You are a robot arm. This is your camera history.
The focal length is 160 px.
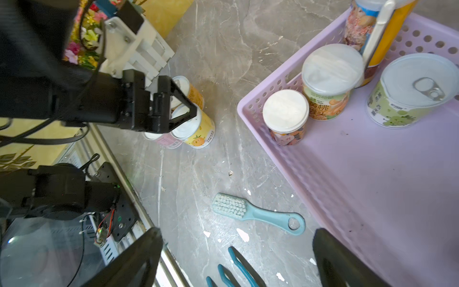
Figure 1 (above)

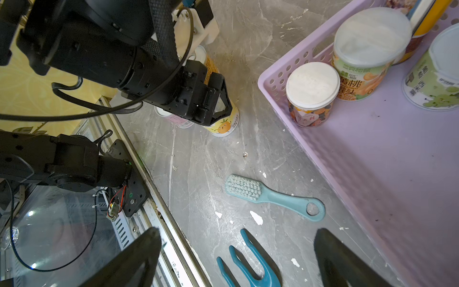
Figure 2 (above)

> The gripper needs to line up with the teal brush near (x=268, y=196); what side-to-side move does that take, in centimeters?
Right by 5.6 cm.
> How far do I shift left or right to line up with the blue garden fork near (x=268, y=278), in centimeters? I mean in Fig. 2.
Right by 4.9 cm.
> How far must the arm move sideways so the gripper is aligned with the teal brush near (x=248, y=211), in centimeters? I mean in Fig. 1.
Right by 2.5 cm.
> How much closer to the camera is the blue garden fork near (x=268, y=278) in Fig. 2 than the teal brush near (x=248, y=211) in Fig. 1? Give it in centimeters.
5.5 cm.
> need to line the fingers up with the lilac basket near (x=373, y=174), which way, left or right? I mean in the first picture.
Right.
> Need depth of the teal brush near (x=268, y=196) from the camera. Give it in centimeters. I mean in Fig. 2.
26.9 cm.
